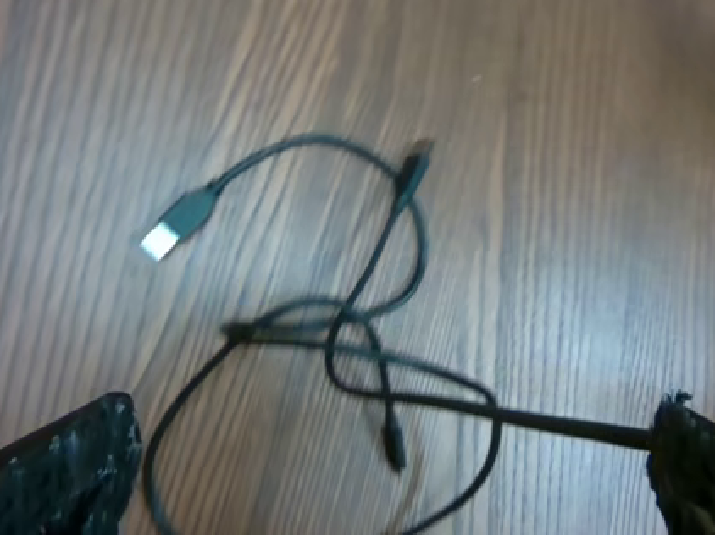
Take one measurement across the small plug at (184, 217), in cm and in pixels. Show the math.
Physical size ≈ 4.5 cm
Endpoints: (149, 253), (212, 190)
Size in pixels = √((212 − 149)² + (253 − 190)²) = 89 px
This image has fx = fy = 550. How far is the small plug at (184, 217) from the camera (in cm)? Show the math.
Depth = focal length × physical size ÷ size in pixels = 550 × 4.5 ÷ 89 = 27.8 cm
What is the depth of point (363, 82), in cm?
32.5
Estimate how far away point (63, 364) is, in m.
0.262
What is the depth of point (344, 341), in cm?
30.1
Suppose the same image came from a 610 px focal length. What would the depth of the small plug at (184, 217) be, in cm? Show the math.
Depth = focal length × physical size ÷ size in pixels = 610 × 4.5 ÷ 89 = 30.8 cm
